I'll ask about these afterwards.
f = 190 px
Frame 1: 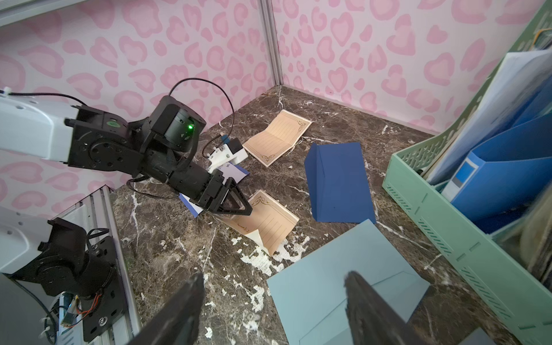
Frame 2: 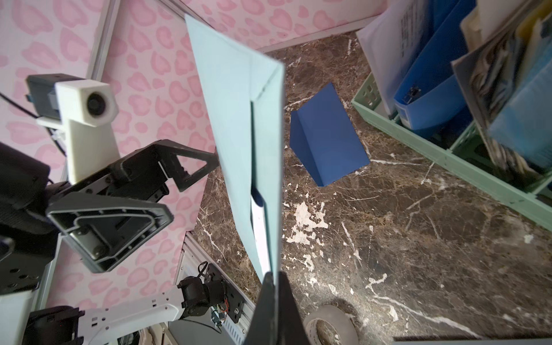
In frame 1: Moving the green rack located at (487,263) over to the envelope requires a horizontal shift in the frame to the left.
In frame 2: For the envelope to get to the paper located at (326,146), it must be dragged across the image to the right.
